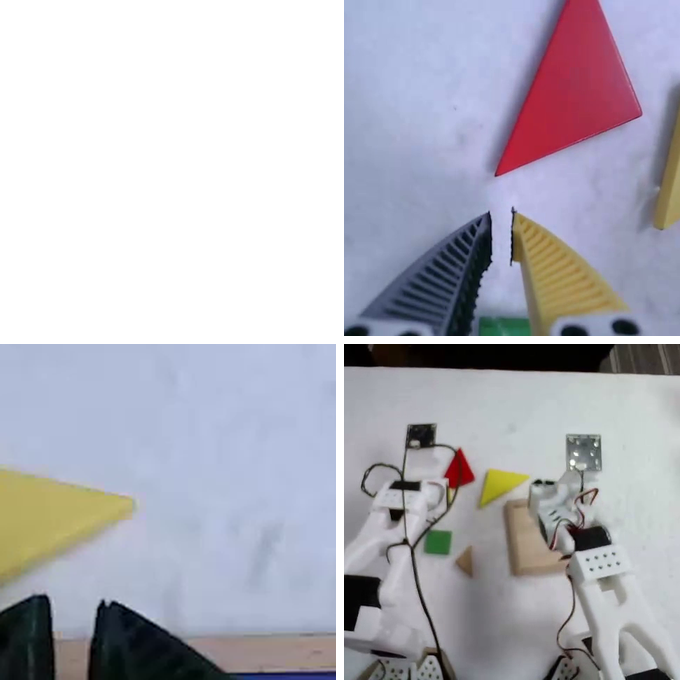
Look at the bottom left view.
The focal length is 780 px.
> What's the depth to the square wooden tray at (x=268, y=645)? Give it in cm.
Looks like 20.3 cm.
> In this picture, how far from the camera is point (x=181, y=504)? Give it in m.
About 0.228 m.
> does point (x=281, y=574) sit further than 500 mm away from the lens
nope
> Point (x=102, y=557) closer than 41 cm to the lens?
yep
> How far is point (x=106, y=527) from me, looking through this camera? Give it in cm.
Point (x=106, y=527) sits about 22.7 cm away.
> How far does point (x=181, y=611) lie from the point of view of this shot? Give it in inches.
The depth is 8.5 in.
